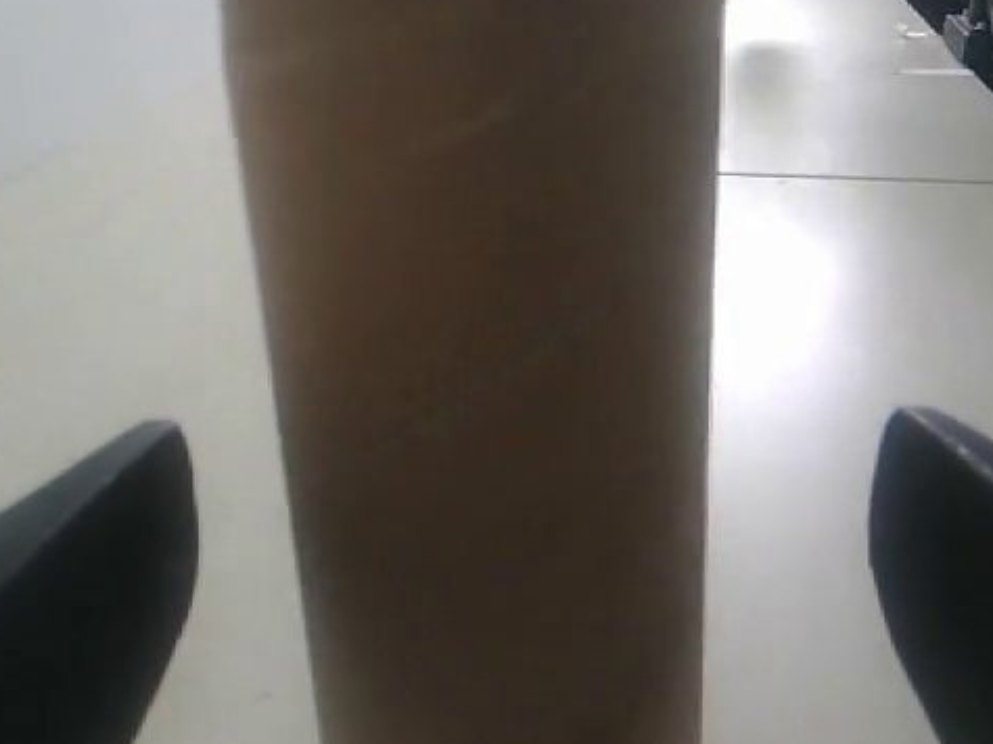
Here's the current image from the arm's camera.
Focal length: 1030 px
- Please give the horizontal and the vertical move that line up the jaws with the tube at (477, 306). [cm] Roughly is fine.
= left 1; up 4
